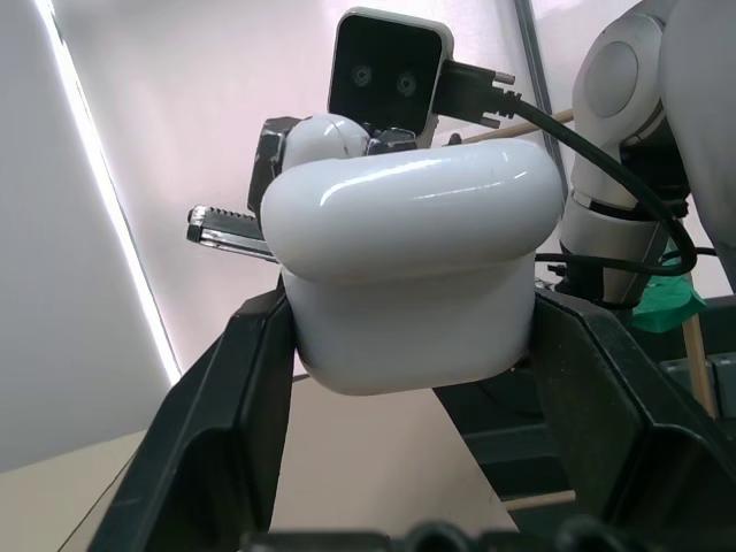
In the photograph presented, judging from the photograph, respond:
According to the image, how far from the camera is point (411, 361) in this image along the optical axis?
9.1cm

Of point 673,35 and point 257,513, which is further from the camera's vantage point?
point 673,35

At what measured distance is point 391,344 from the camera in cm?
9.0

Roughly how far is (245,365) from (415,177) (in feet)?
0.132

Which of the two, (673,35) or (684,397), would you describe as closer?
(684,397)

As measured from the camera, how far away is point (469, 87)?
0.615ft

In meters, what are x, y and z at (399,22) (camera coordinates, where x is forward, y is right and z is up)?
(0.175, 0.012, 0.102)

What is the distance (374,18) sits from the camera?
17.5cm

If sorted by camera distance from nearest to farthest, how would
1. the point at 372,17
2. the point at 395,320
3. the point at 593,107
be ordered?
1. the point at 395,320
2. the point at 372,17
3. the point at 593,107

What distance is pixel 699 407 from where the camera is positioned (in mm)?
61

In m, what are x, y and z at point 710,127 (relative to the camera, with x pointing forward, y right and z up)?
(0.210, 0.163, 0.073)

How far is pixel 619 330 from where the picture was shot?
72mm

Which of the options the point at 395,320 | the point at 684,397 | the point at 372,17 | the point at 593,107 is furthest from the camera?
the point at 593,107

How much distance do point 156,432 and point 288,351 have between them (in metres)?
0.032

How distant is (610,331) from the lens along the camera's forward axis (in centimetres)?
7.2

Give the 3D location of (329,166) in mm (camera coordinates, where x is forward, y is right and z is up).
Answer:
(77, -7, 19)

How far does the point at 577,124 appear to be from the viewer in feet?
0.868

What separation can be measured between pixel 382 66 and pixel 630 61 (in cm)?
14.1

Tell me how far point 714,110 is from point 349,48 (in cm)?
17.4

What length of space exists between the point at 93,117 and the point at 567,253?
4.121 feet

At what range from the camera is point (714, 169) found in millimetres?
212

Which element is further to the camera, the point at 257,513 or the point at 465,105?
the point at 465,105

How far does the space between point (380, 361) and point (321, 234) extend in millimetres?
32
